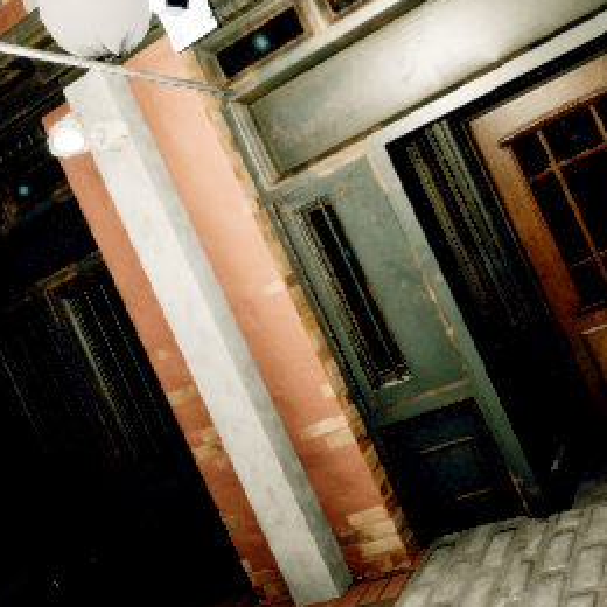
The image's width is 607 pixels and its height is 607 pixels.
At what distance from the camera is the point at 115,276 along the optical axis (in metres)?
4.59

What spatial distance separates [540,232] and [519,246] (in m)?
0.16

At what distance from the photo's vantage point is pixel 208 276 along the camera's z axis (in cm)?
419

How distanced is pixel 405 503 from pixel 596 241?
192 cm

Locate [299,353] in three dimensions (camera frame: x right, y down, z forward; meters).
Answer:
(0.00, 0.25, 4.10)

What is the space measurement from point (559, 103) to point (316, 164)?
158cm

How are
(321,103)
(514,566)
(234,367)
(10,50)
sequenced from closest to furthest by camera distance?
(10,50) < (514,566) < (321,103) < (234,367)

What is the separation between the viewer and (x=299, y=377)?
13.6 ft

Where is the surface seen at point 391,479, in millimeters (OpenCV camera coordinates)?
(499, 935, 4181)

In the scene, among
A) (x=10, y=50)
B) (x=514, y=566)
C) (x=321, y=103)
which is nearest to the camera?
(x=10, y=50)

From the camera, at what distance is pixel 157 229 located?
414cm

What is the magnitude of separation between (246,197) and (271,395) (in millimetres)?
1096

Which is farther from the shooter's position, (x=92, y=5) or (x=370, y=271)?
(x=370, y=271)

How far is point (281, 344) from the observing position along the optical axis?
13.6 feet

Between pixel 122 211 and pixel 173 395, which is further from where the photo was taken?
pixel 173 395

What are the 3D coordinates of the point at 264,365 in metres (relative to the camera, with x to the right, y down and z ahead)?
(-0.18, 0.31, 4.23)

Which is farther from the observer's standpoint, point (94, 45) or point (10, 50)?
point (10, 50)

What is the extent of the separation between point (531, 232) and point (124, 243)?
2.44m

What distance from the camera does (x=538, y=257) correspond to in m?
4.56

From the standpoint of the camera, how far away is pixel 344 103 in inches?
150

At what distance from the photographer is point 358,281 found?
4026mm

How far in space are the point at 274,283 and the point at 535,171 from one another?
1788mm

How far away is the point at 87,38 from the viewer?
86.5 inches
